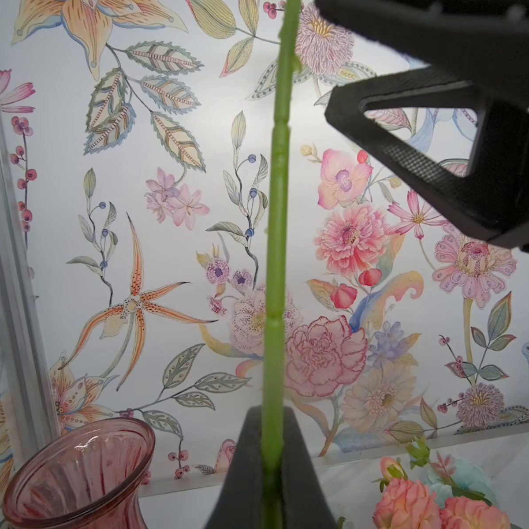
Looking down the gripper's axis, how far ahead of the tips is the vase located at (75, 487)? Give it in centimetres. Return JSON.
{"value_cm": 7.5}

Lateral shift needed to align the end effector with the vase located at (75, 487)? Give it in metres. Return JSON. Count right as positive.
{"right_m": -0.162}

